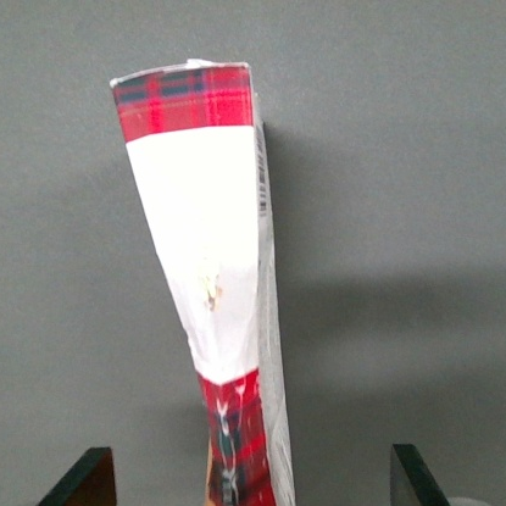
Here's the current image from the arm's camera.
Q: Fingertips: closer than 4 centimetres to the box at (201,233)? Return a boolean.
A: False
